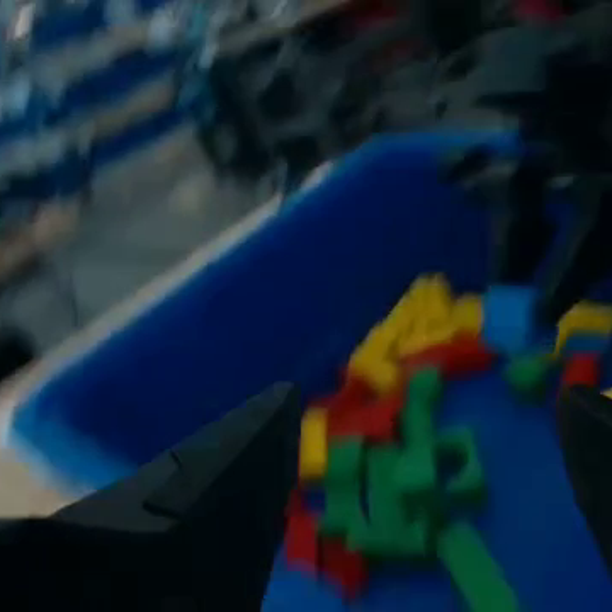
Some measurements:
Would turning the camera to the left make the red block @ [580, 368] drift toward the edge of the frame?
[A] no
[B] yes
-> B
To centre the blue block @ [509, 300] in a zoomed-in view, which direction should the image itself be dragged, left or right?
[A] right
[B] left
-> B
